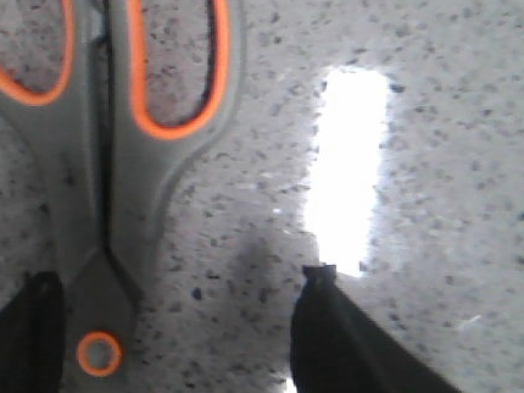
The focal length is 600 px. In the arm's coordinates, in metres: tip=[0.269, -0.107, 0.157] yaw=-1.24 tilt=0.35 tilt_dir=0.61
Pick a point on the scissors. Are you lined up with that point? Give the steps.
Scissors: pixel (106, 222)
Spot straight below the gripper: (191, 271)
Error right in the image ≈ -0.021 m
Error up in the image ≈ 0.013 m
Image right, in the arm's axes = (cos(yaw), sin(yaw)) = (cos(-1.24), sin(-1.24)) = (0.325, -0.946)
Image up, in the arm's axes = (-sin(yaw), cos(yaw)) = (0.946, 0.325)
Move = error right × image right + error up × image up = -0.021 × (0.325, -0.946) + 0.013 × (0.946, 0.325) = (0.005, 0.024) m
Goal = tip + move = (0.269, -0.107) + (0.005, 0.024) = (0.274, -0.083) m
Length of the move = √(0.005² + 0.024²) = 0.025 m
Lined up (within 0.02 m)? 0.025 ≥ 0.02, so no
